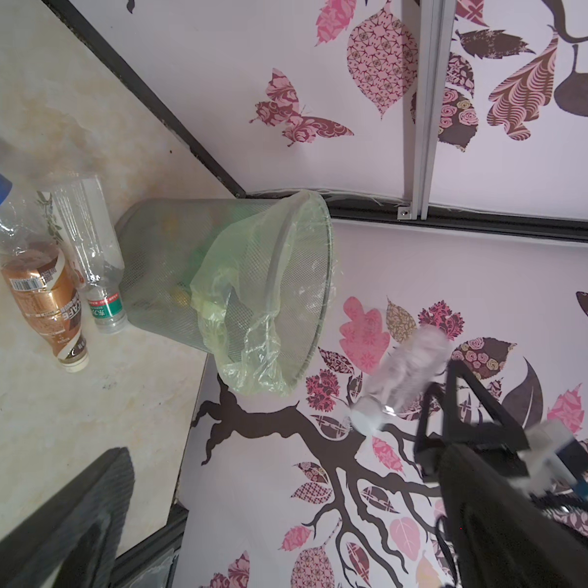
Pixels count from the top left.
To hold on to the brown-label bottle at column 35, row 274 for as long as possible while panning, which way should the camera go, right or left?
Left
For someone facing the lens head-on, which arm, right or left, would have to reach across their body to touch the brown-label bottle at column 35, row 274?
Left
